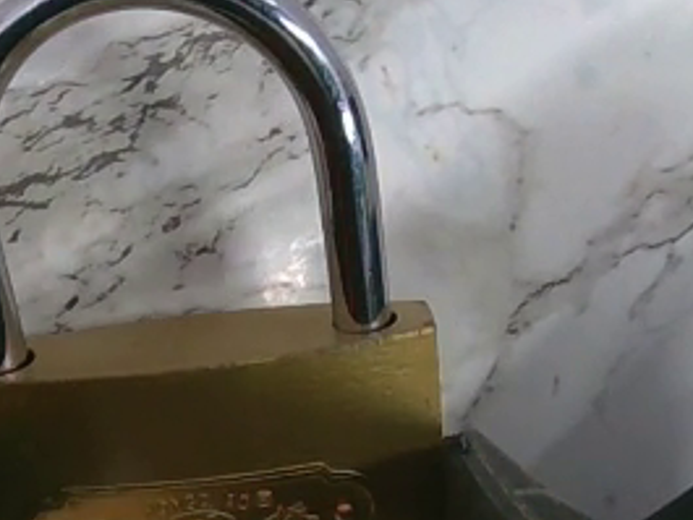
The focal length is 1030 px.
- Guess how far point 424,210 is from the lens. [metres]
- It's roughly 0.177 metres from the lens.
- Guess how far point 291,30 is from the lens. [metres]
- It's roughly 0.116 metres from the lens.
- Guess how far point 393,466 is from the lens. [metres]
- It's roughly 0.138 metres from the lens.
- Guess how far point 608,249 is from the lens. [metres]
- It's roughly 0.195 metres from the lens.
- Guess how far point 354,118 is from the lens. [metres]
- It's roughly 0.121 metres from the lens.
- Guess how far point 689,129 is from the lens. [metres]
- It's roughly 0.200 metres from the lens.
